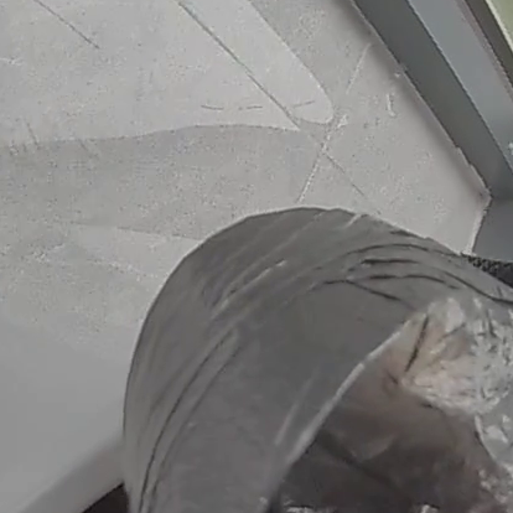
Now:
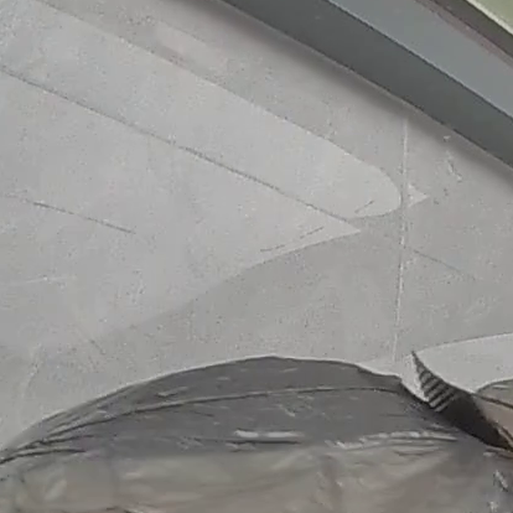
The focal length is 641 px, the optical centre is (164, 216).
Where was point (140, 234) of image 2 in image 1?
[103, 51]
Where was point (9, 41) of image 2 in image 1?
out of view
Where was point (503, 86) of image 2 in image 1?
[466, 51]
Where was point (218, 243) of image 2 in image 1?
[167, 84]
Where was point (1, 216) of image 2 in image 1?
out of view
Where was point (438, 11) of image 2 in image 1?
out of view
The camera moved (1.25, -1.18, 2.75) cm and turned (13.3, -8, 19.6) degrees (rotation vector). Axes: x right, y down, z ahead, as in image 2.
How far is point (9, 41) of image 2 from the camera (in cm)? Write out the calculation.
Match in image 1: out of view, so can't triangulate
Depth by eye ~ 33.5 cm
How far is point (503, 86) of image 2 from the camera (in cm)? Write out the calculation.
Match in image 1: (466, 51)
Lens distortion: too large to triangulate
Depth by eye ~ 46.5 cm
